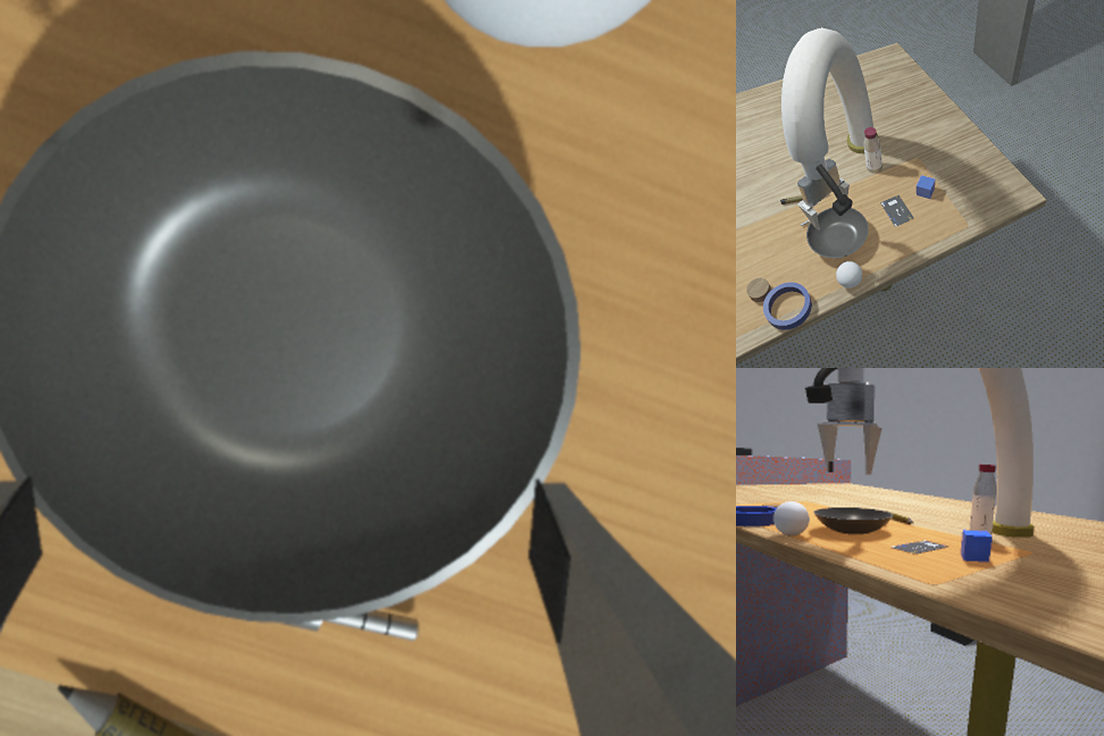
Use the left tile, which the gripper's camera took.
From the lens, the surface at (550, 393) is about twenty centimetres away.
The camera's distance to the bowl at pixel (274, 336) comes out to twenty-two centimetres.
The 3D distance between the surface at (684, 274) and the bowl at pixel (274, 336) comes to eleven centimetres.
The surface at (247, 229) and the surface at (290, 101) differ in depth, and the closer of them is the surface at (290, 101).
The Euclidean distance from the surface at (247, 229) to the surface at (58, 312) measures five centimetres.
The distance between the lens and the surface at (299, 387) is twenty-three centimetres.
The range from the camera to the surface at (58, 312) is twenty-one centimetres.
